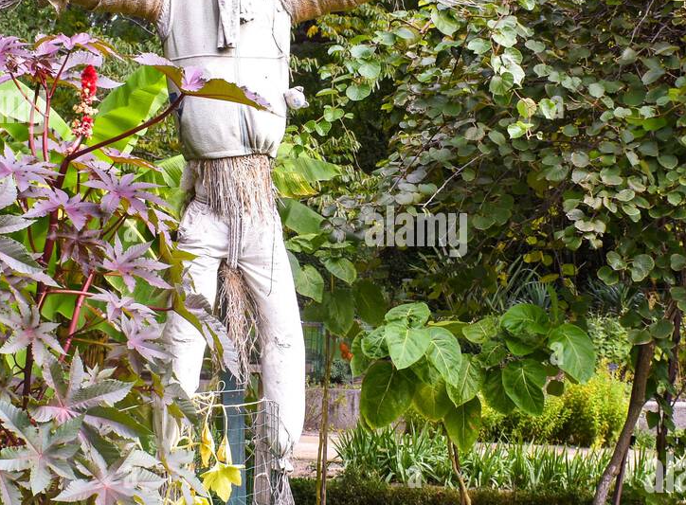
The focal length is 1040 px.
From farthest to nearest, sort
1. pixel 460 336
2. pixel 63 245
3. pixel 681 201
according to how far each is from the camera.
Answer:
pixel 460 336 → pixel 681 201 → pixel 63 245

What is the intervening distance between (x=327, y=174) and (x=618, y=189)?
4.68 feet

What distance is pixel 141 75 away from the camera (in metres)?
4.19

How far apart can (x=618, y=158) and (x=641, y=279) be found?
0.41 meters

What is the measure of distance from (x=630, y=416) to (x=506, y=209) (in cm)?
91

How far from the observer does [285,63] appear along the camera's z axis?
11.0 ft

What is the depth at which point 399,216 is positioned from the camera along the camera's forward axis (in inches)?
147

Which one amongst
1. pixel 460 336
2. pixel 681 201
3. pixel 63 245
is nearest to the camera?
pixel 63 245

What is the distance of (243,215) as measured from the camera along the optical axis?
327cm

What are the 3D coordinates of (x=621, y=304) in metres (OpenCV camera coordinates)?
(1.14, 0.21, 4.22)

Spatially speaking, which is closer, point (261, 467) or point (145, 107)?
point (261, 467)

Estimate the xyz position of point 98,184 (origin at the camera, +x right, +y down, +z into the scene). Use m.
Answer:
(-0.49, -0.14, 2.14)

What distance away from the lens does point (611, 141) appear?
11.1 feet

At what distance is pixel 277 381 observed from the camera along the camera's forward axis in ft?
10.9

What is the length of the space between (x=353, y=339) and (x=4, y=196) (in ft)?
6.73

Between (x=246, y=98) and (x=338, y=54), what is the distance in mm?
1884

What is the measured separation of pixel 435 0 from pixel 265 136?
737 mm

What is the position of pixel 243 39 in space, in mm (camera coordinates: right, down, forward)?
(-306, -656, 3264)

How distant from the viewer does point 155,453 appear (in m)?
2.46

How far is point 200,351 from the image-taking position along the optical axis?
3.22 m

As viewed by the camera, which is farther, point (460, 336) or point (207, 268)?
point (460, 336)

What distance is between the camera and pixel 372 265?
4142 mm

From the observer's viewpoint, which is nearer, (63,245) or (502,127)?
(63,245)
